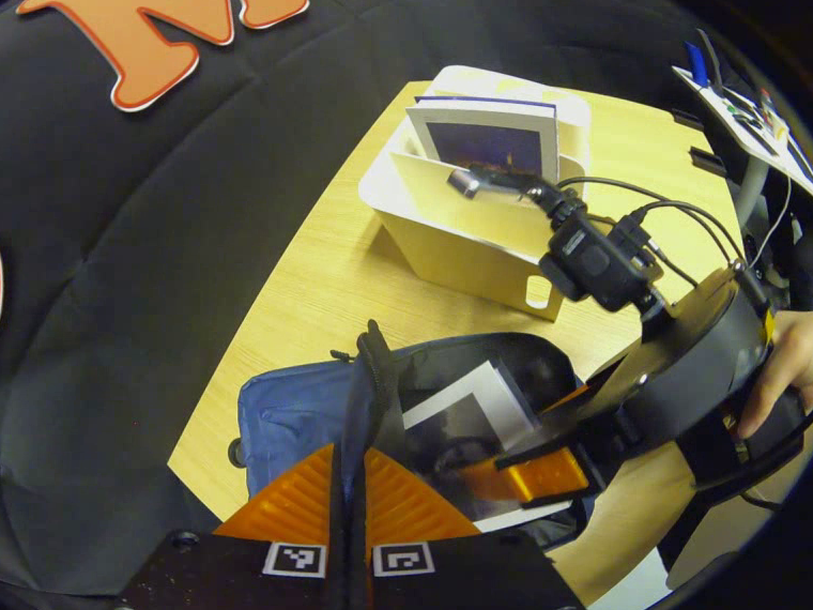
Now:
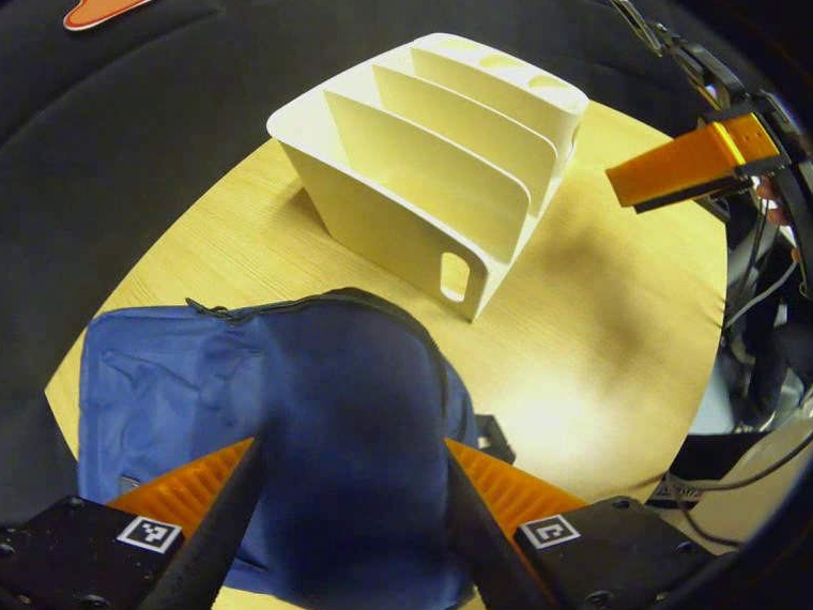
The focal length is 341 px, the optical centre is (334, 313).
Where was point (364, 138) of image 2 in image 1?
[429, 188]
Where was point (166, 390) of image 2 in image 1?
[330, 431]
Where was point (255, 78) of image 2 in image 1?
[298, 138]
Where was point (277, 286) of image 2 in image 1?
[384, 329]
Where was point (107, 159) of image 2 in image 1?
[195, 242]
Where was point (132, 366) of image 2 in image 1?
[291, 418]
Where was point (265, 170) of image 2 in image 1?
[331, 226]
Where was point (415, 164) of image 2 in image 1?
[478, 204]
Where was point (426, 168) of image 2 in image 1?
[488, 206]
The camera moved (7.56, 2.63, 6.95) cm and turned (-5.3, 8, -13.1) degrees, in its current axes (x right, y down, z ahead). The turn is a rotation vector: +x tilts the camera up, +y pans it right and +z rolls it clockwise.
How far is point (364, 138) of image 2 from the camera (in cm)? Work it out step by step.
Same point in image 1: (429, 188)
Lens distortion: too large to triangulate
Depth ~ 32.9 cm
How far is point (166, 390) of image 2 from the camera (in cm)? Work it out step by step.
Same point in image 1: (330, 431)
Lens distortion: too large to triangulate
Depth ~ 27.9 cm
